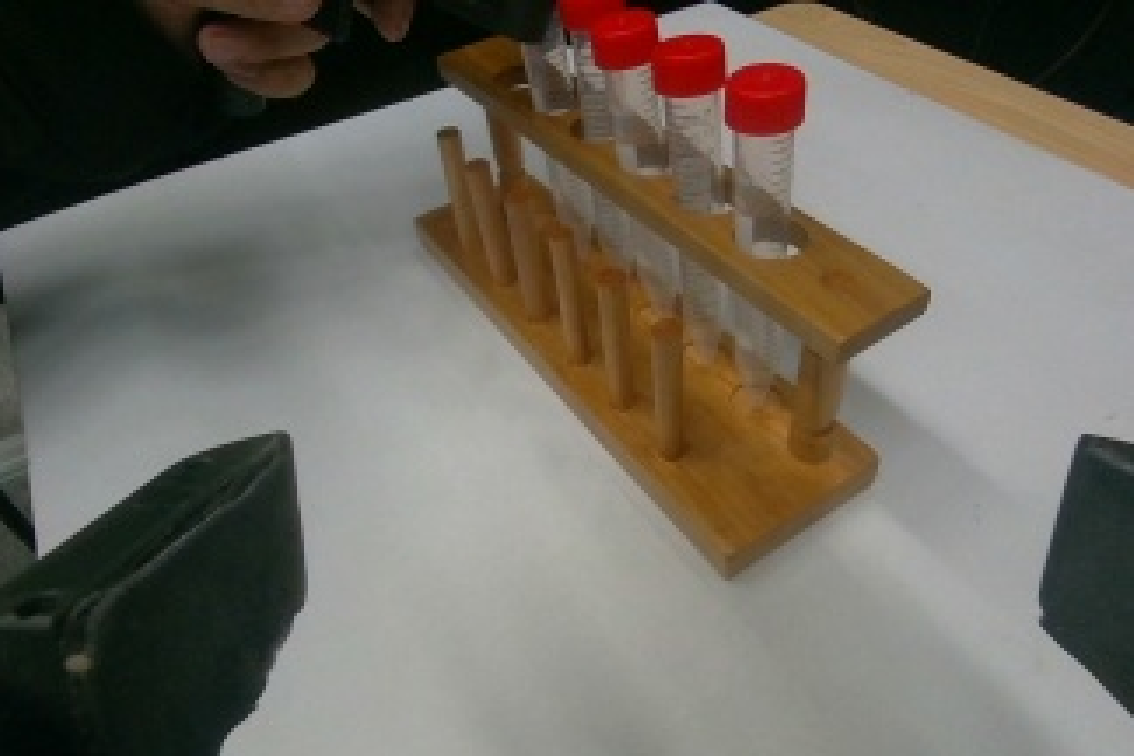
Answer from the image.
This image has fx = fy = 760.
> For this image, determine the depth of the wooden tube rack at (750,470). (Unit: centimeters) Tell me briefly.
About 25.7 cm from the camera.
> Can you estimate how wide the red cap at (768,85) actually is (centimeters)? Tell me briefly.
About 1.9 cm, judging by the image.
